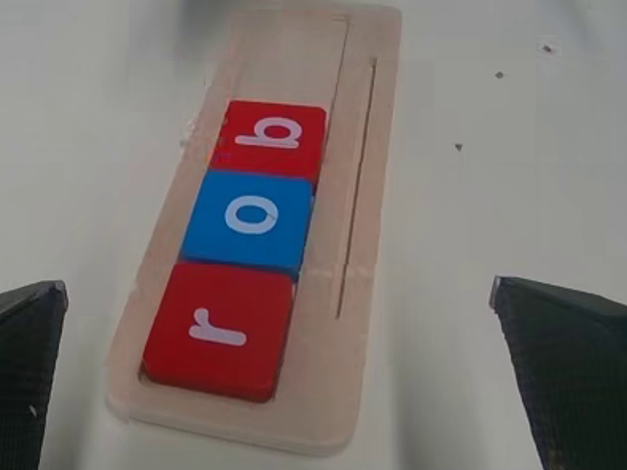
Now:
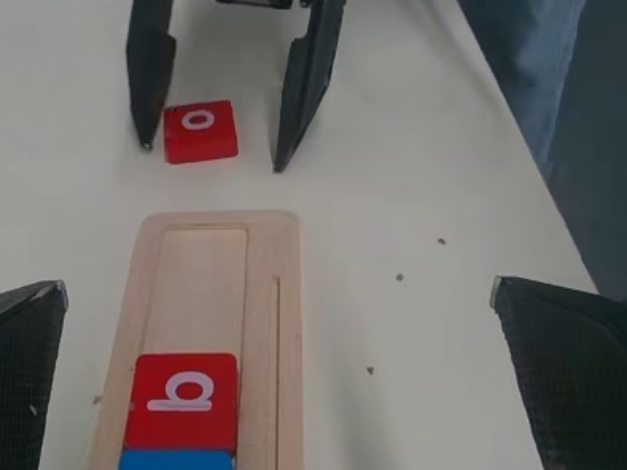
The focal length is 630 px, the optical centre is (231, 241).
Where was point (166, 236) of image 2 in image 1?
[265, 19]
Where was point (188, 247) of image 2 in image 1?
[286, 30]
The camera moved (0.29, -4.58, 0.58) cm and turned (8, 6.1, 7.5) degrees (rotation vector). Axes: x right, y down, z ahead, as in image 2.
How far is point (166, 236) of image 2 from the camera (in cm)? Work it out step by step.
Match in image 1: (265, 19)
Lens distortion: small
Without the rotation = (265, 19) rotated by (-8, -6.1, -7.5) degrees = (175, 115)
Disparity in y = 115 - 236 = -121 px
Pixels from centre = 115 - 241 = -126 px
Depth = (focal length * move down - pixels from centre * move ahead) / disparity = (630 * (-4.58) - (-126) * 0.58) / (-121) = (-2885.4 - (-73.08)) / (-121) = -2812.32 / (-121) = 23.2 cm
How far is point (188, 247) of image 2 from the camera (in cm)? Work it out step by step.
Match in image 1: (286, 30)
Lens distortion: small
Without the rotation = (286, 30) rotated by (-8, -6.1, -7.5) degrees = (197, 123)
Disparity in y = 123 - 247 = -124 px
Pixels from centre = 123 - 241 = -118 px
Depth = (focal length * move down - pixels from centre * move ahead) / disparity = (630 * (-4.58) - (-118) * 0.58) / (-124) = (-2885.4 - (-68.44)) / (-124) = -2816.96 / (-124) = 22.7 cm
